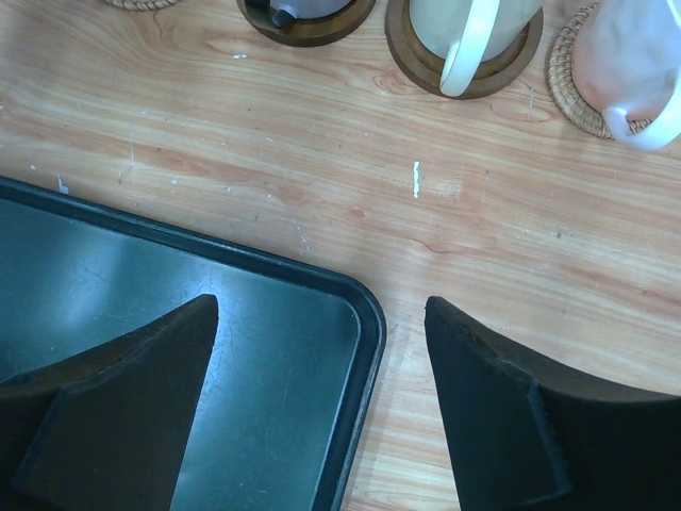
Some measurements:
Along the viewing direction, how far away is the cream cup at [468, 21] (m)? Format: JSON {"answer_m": 0.210}
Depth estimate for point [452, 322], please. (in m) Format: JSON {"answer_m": 0.118}
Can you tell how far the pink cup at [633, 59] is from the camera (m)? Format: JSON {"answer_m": 0.230}
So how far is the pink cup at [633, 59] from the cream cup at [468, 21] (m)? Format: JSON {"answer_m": 0.102}
